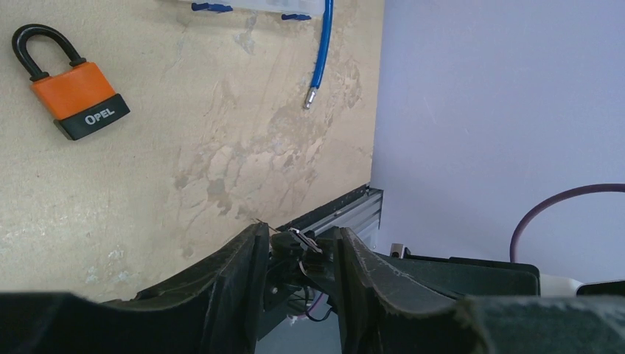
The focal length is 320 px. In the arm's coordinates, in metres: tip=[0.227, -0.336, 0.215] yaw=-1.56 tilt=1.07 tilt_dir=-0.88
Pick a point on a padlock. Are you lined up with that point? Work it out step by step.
Padlock: at (77, 94)
Where the gripper would land if lowered vertically: (104, 171)
Gap right in the picture ~ -0.018 m
Gap up in the picture ~ 0.062 m
Picture right, in the arm's axes = (cos(yaw), sin(yaw)) = (cos(-1.56), sin(-1.56)) = (0.011, -1.000)
Picture up, in the arm's axes = (-sin(yaw), cos(yaw)) = (1.000, 0.011)
Move = gap right * picture right + gap up * picture up = -0.018 * (0.011, -1.000) + 0.062 * (1.000, 0.011) = (0.062, 0.019) m
Goal = tip + move = (0.227, -0.336) + (0.062, 0.019) = (0.289, -0.317) m
Length of the move = sqrt(0.062**2 + 0.019**2) = 0.065 m
Lined up (within 0.02 m)? 0.065 >= 0.02, so no
